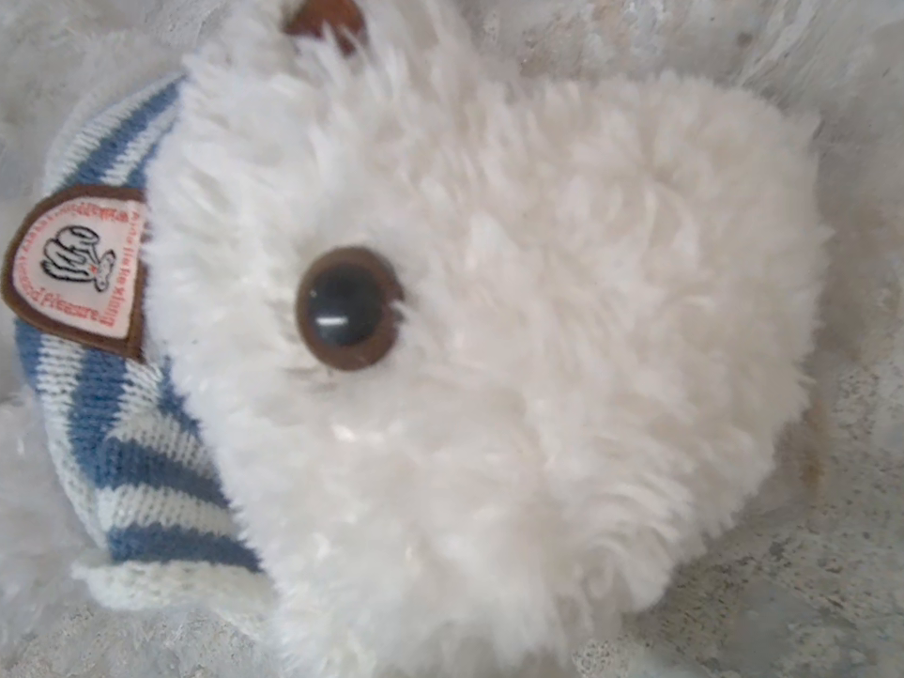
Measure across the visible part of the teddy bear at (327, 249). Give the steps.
Physical span ≈ 12.1 cm
Opposite edges: (152, 606), (450, 1)
Apparent span = √((450 − 152)² + (606 − 1)²) = 674 px
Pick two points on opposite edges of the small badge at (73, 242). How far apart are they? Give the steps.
Physical span ≈ 3.5 cm
Opposite edges: (71, 339), (75, 186)
Apparent span = √((75 − 71)² + (339 − 186)²) = 153 px
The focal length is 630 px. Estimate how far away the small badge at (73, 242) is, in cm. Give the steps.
Depth = focal length × physical span / apparent span = 630 × 3.5 / 153 = 14.4 cm
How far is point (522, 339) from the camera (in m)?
0.096
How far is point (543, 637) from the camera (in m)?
0.097
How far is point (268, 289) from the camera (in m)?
0.103
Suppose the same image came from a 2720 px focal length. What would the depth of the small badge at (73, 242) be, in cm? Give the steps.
Depth = focal length × physical span / apparent span = 2720 × 3.5 / 153 = 62.2 cm
